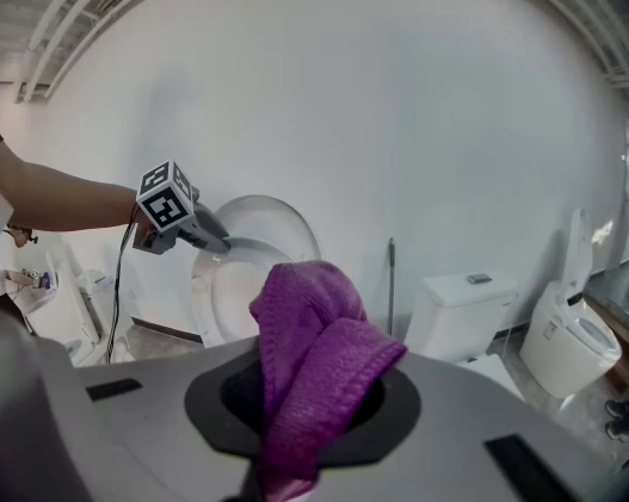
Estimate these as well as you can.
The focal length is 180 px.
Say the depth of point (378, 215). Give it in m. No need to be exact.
~0.73 metres

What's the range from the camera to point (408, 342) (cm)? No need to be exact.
~65 centimetres

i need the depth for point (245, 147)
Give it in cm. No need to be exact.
~66 centimetres

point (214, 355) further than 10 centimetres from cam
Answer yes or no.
no

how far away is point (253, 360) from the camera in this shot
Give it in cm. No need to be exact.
~7 centimetres

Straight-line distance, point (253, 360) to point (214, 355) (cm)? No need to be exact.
~2 centimetres

